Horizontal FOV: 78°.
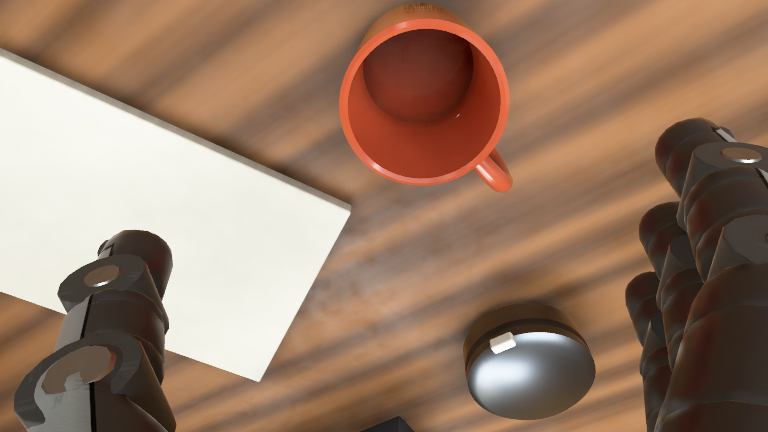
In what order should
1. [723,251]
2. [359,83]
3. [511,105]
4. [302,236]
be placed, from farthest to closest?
[302,236] → [511,105] → [359,83] → [723,251]

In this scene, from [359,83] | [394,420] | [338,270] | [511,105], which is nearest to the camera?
[359,83]

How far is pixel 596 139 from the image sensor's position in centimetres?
32.0

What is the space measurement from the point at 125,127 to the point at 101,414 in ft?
0.92

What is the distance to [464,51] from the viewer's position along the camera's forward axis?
0.29 m

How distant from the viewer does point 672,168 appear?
0.11 metres

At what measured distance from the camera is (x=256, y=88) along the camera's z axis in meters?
0.31

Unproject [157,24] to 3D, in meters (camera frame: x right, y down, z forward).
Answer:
(-0.138, -0.117, 0.291)

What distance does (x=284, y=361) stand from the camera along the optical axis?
1.421 ft

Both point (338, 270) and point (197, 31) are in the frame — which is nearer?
point (197, 31)

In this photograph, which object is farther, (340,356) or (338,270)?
(340,356)

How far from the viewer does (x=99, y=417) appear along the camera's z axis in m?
0.08

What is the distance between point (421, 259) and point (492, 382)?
0.11 meters

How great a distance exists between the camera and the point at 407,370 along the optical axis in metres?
0.43

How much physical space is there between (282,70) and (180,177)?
0.10 metres

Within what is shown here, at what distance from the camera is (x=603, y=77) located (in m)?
0.30

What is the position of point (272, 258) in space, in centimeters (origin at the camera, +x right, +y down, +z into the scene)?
(-8.5, 3.2, 36.1)

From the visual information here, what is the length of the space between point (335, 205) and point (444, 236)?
0.09m

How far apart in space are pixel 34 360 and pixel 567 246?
0.48 meters

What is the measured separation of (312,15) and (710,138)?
0.24m

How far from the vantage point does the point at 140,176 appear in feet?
1.08

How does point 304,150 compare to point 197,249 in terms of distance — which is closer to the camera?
point 304,150

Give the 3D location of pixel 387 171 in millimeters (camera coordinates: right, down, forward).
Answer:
(2, -23, 241)
